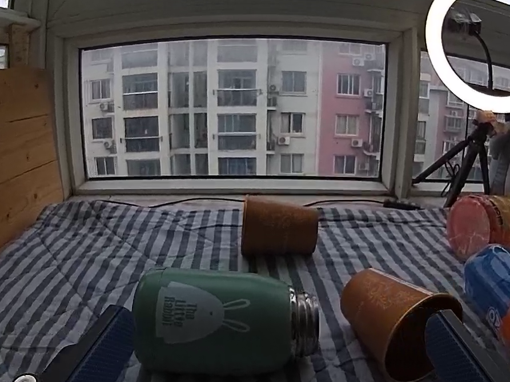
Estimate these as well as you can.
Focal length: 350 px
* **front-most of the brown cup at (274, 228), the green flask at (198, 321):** green flask
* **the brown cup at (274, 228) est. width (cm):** 5.9
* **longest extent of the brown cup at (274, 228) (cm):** 8.4
